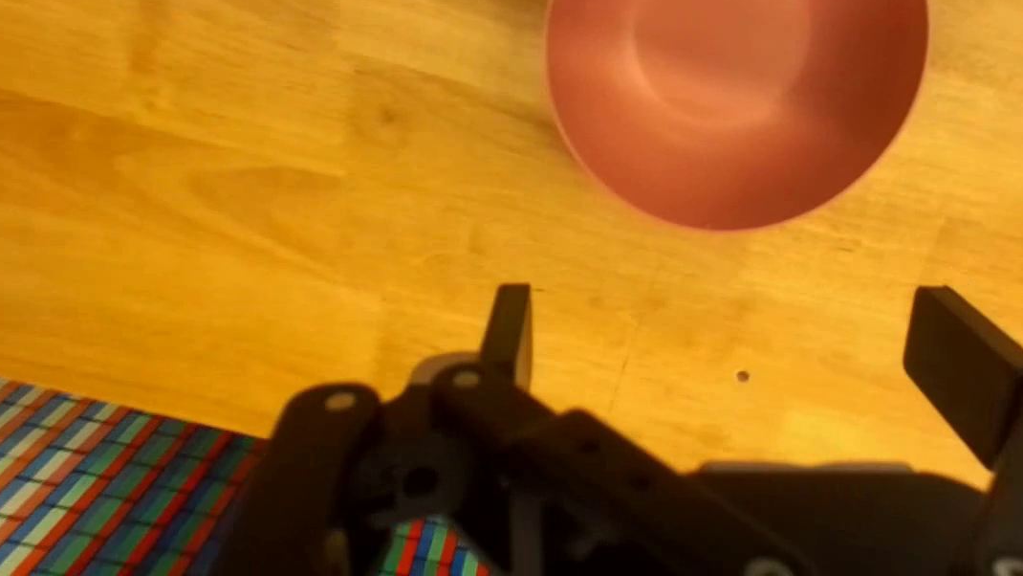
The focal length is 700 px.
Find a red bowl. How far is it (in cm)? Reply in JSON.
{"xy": [740, 19], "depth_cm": 38.9}
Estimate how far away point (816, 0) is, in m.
0.377
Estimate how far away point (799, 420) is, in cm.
51.8
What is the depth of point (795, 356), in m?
0.494
